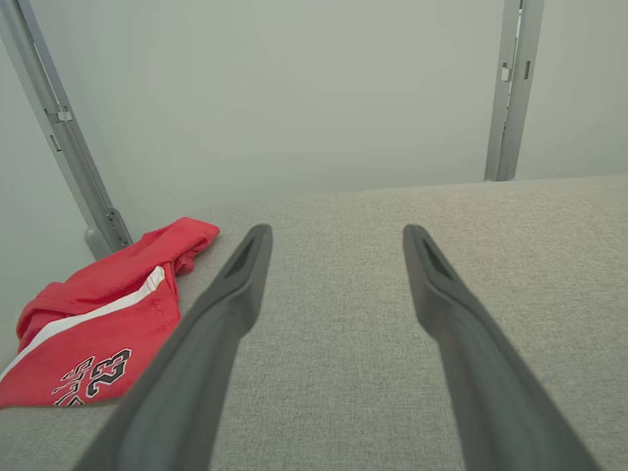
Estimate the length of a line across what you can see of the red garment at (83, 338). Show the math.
Real span: about 19.8 cm
Edges: (36, 405), (165, 226)
Span in pixels = sqrt((165 - 36)^2 + (405 - 226)^2) = 221 px
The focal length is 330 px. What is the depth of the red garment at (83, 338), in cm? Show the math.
Depth = focal length * real span / span in pixels = 330 * 19.8 / 221 = 29.6 cm
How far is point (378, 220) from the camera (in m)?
0.41
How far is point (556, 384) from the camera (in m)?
0.21
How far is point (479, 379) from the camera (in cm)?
6.1
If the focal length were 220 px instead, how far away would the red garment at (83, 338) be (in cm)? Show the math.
Depth = focal length * real span / span in pixels = 220 * 19.8 / 221 = 19.7 cm
